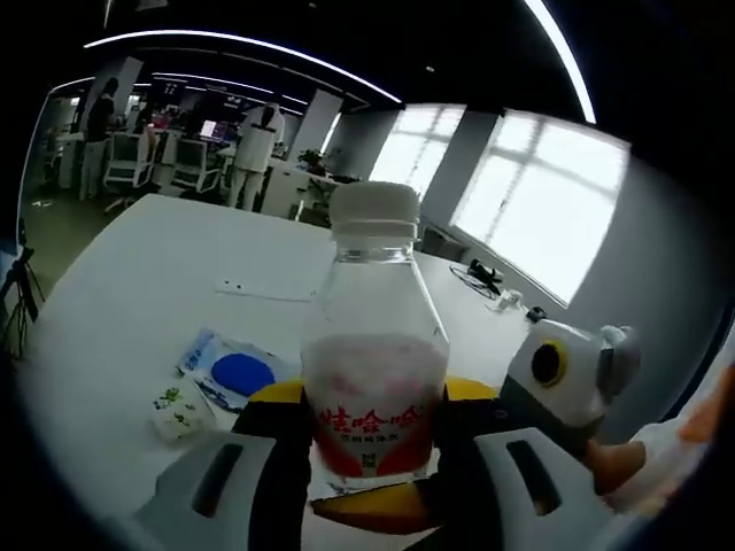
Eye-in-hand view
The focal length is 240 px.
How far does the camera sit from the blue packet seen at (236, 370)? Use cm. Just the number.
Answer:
31
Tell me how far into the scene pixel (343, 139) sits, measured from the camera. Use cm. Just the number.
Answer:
564
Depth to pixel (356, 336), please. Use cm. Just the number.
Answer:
7
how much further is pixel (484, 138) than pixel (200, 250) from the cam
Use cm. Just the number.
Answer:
203
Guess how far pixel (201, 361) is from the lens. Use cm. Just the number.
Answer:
29
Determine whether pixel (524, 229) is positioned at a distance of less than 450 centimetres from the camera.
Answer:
Yes.
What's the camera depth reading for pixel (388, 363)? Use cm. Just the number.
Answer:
7
